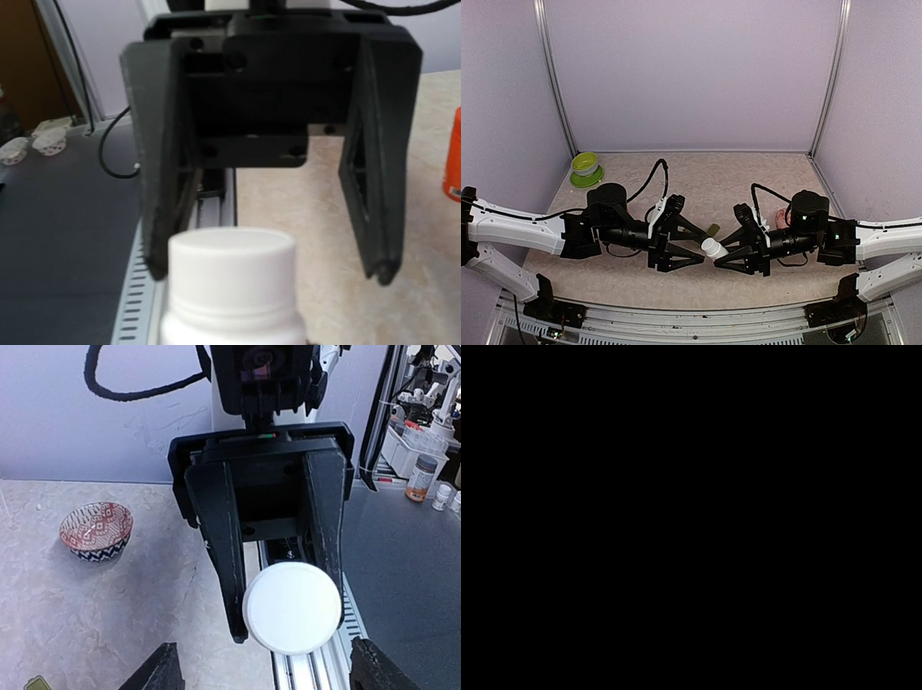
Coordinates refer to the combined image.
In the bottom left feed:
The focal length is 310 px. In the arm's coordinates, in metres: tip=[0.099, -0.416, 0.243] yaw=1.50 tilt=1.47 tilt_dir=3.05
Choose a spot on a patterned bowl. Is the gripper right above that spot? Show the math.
Patterned bowl: pixel (96, 529)
Where the gripper would land: (266, 656)
Error right in the picture ≈ -0.253 m
Error up in the picture ≈ 0.311 m
Picture right, in the arm's axes = (cos(yaw), sin(yaw)) = (cos(1.50), sin(1.50)) = (0.071, 0.997)
Picture up, in the arm's axes = (-sin(yaw), cos(yaw)) = (-0.997, 0.071)
Move = error right · picture right + error up · picture up = -0.253 · (0.071, 0.997) + 0.311 · (-0.997, 0.071) = (-0.328, -0.230) m
Target = tip + move = (0.099, -0.416) + (-0.328, -0.230) = (-0.229, -0.646) m
Distance to move = √((-0.328)² + (-0.230)²) = 0.401 m
Lined up (within 0.02 m)? 0.401 ≥ 0.02, so no
